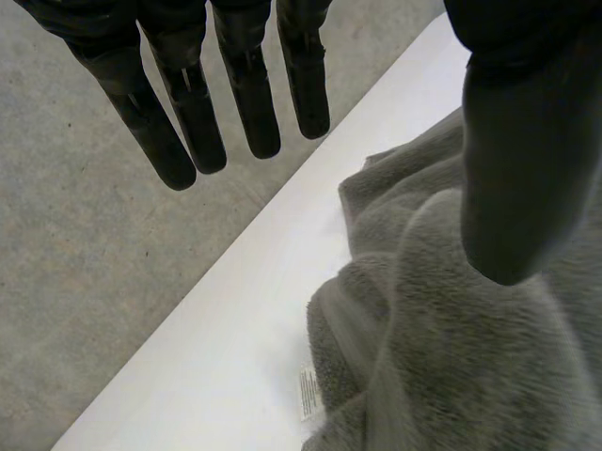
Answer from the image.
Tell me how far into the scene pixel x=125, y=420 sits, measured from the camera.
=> 0.480 m
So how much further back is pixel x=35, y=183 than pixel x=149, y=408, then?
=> 0.082 m
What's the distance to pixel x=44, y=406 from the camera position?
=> 0.571 m
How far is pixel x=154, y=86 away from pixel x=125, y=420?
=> 0.504 m
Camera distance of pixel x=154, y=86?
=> 0.607 m
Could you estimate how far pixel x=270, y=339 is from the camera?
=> 0.395 m
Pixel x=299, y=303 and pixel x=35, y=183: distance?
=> 0.440 m
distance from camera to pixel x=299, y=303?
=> 0.408 m
